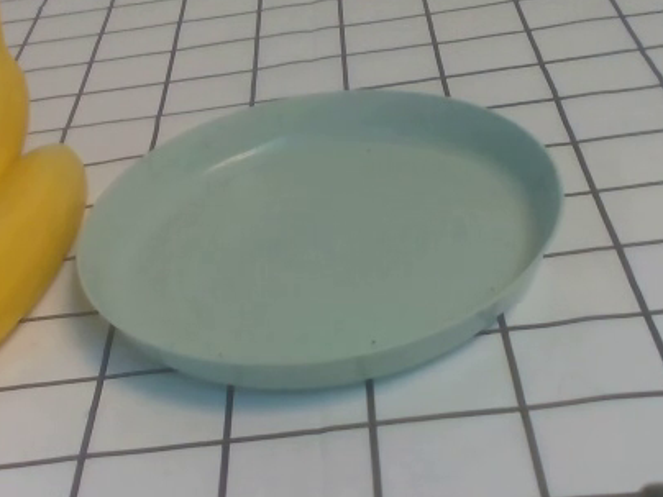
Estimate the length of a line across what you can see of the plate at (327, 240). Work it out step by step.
Real span ≈ 18.4 cm
Opposite edges: (82, 280), (559, 201)
Apparent span = √((559 - 82)² + (280 - 201)²) = 483 px
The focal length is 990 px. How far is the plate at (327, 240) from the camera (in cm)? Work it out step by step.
Distance = focal length × real span / apparent span = 990 × 18.4 / 483 = 37.7 cm
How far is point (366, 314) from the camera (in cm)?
36.1
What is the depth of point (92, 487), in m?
0.316
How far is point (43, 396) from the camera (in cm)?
35.3
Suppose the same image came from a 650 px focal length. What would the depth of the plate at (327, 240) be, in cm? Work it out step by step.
Distance = focal length × real span / apparent span = 650 × 18.4 / 483 = 24.8 cm
